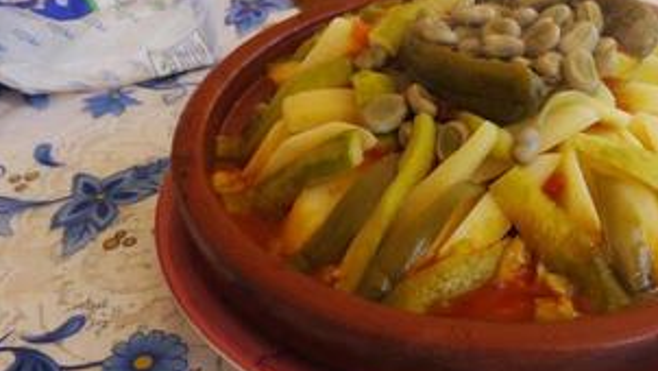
- Is the cooked vegetable mound nearer the camera than the plastic bag, or is it the reverse?
- The cooked vegetable mound.
- The cooked vegetable mound at pixel [500, 156] from the green pepper strip at pixel [391, 201], distance (mm)?
- 66 millimetres.
